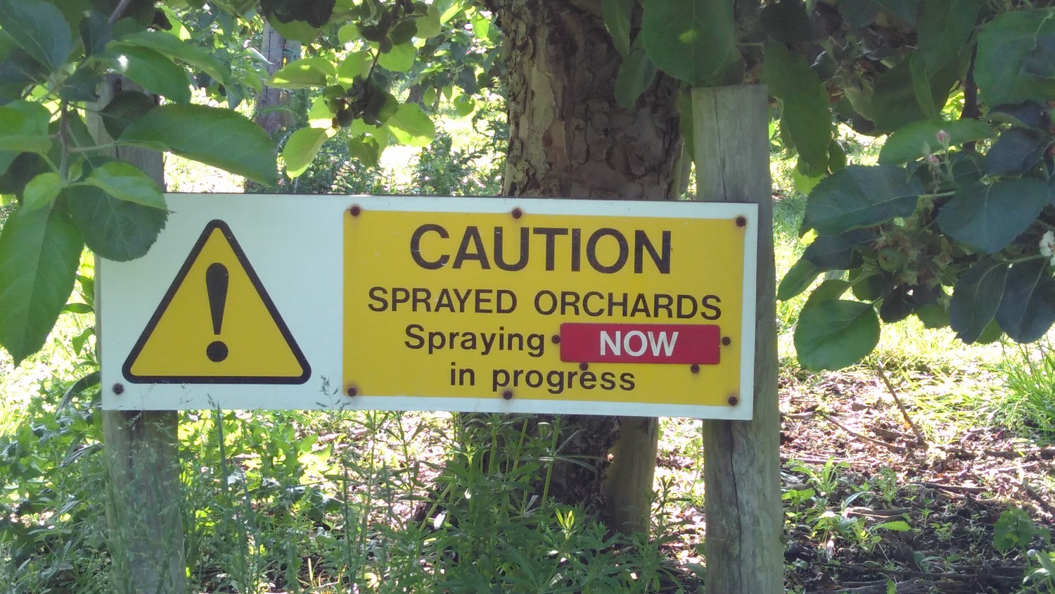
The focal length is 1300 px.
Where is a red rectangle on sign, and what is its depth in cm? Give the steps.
Location: (641, 343)
Opposite edges: (560, 343), (721, 343)
Size in the image = 721 - 560 = 161 px
True size ~ 17.2 cm
Depth = focal length * true size / size in the image = 1300 * 17.2 / 161 = 138.9 cm
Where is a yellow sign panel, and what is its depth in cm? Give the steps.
Location: (546, 305)
Opposite edges: (346, 298), (742, 311)
Size in the image = sqrt((742 - 346)**2 + (311 - 298)**2) = 396 px
True size ~ 42.6 cm
Depth = focal length * true size / size in the image = 1300 * 42.6 / 396 = 139.8 cm
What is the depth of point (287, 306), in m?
1.416
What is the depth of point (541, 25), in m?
1.823
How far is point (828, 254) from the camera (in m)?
1.278
